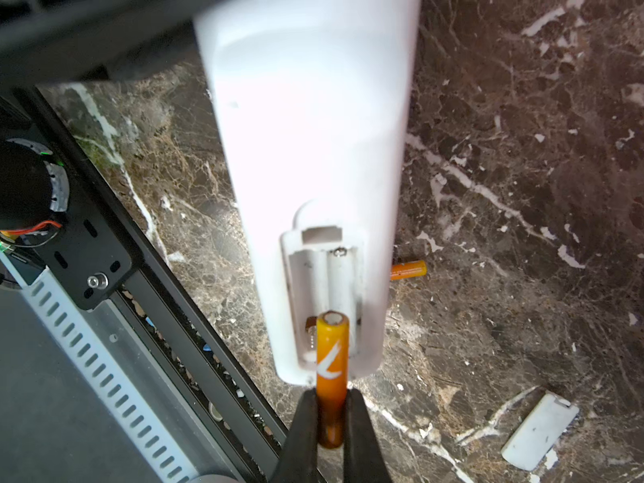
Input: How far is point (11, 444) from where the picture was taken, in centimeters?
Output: 26.6 cm
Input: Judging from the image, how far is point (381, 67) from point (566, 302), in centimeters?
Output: 21.6 cm
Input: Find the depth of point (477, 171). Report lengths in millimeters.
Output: 188 mm
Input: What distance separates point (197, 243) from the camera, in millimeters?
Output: 224 mm
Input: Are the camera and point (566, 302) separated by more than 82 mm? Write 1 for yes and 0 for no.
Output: 1
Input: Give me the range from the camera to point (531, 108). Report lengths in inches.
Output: 7.1 in
